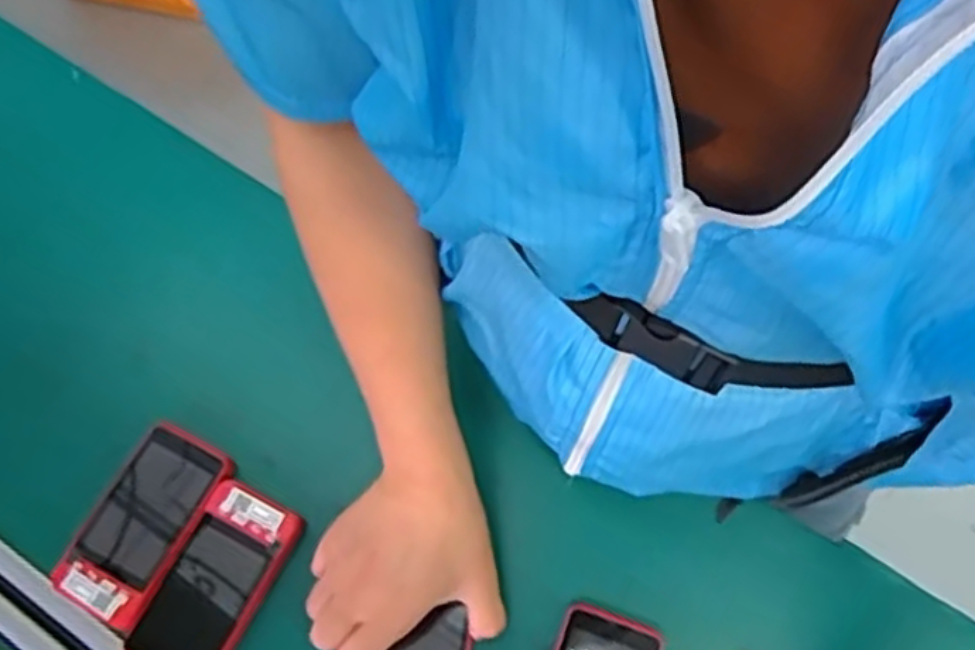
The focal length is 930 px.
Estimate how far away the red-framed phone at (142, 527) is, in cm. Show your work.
Opposite edges: (197, 438), (82, 609)
Real size across the view ≈ 13.4 cm
Size in the image = √((197 - 82)² + (609 - 438)²) = 206 px
Distance = focal length × real size / size in the image = 930 × 13.4 / 206 = 60.5 cm
